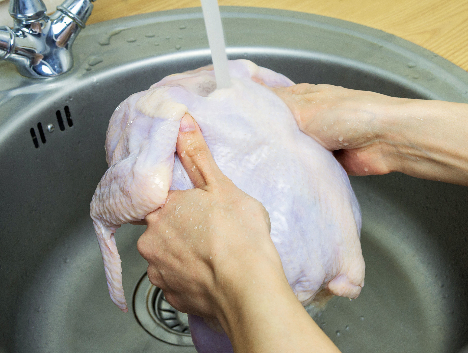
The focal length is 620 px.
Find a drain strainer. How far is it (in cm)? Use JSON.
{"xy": [160, 314], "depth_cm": 65.4}
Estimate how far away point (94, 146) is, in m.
0.674
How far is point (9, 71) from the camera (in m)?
0.623
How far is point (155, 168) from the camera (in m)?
0.469
